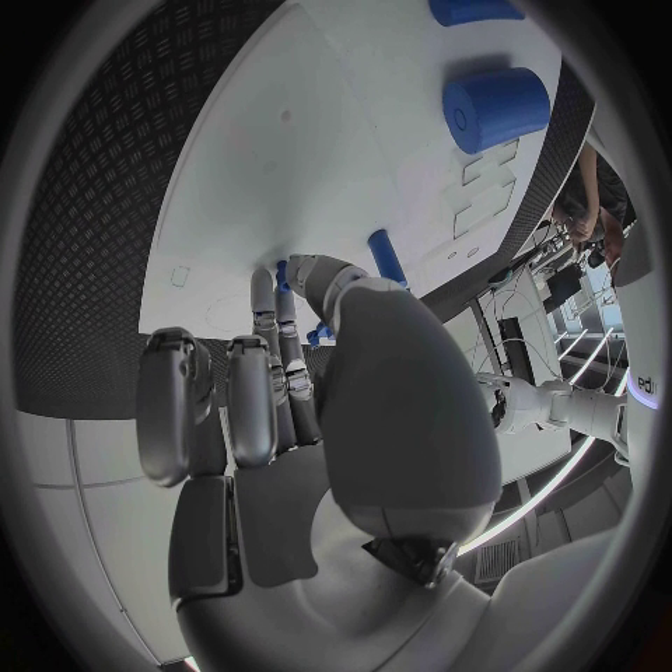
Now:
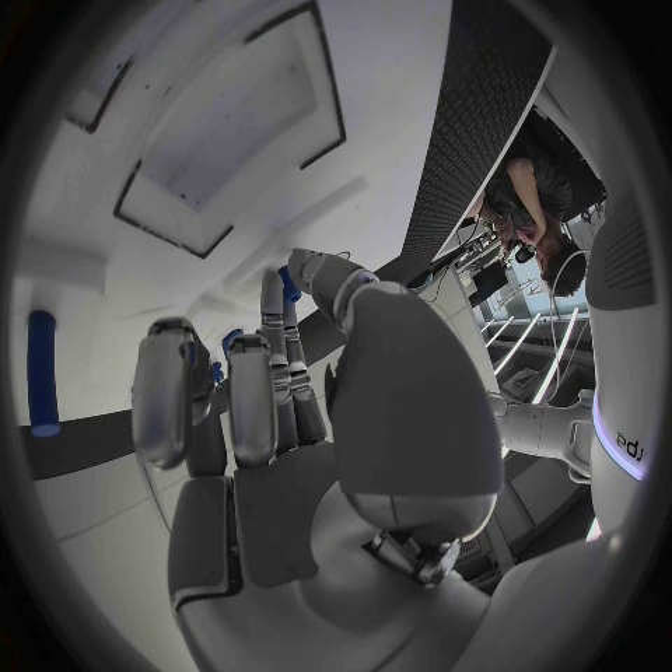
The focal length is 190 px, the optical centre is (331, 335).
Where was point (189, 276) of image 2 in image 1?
[426, 242]
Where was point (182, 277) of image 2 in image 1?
[424, 242]
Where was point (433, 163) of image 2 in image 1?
[523, 198]
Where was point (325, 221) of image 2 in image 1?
[478, 228]
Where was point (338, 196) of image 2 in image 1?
[487, 218]
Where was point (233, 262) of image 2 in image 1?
[442, 241]
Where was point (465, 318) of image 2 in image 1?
[538, 322]
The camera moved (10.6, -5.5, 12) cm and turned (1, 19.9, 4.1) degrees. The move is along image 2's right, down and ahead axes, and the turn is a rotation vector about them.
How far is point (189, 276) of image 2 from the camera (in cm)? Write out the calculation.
In image 1: (426, 242)
Lens distortion: too large to triangulate
Depth by eye ≈ 8.4 cm
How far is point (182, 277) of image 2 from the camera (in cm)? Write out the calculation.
In image 1: (424, 242)
Lens distortion: too large to triangulate
Depth by eye ≈ 8.1 cm
